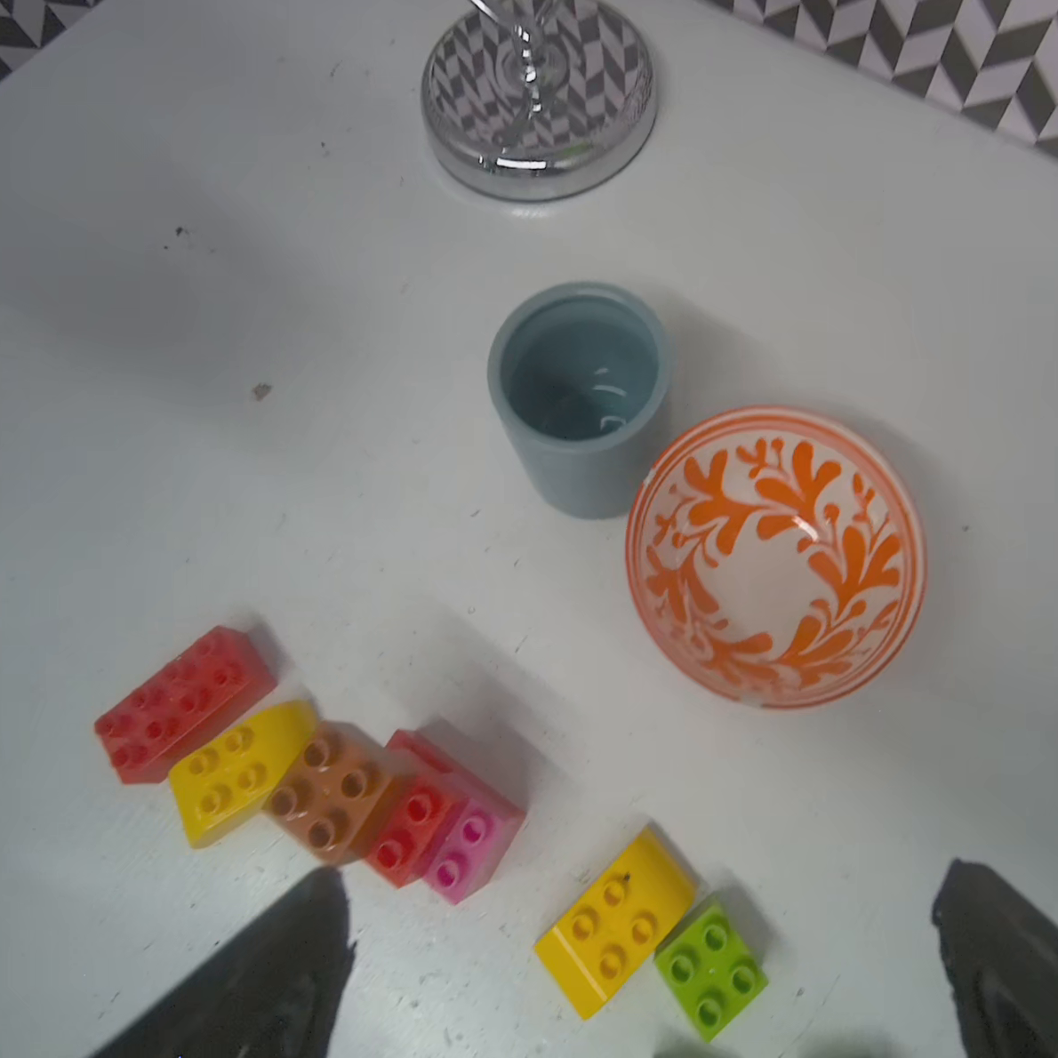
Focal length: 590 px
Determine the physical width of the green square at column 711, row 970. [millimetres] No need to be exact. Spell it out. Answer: Thirty-two millimetres
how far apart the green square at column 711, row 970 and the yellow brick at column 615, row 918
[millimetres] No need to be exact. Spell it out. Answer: Thirty-nine millimetres
